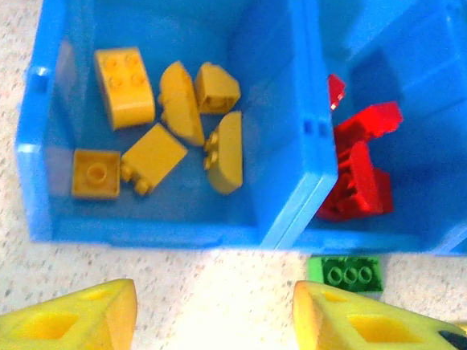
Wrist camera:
Would choosing the red legos near 354,171 be an error if the request was for whichever of the red legos near 354,171 and the yellow legos near 155,156 is further left in the image?

Yes.

If I stand where the camera is, which way do I move my hand to go from the red legos near 354,171 to the yellow legos near 155,156, left or right?

Left.

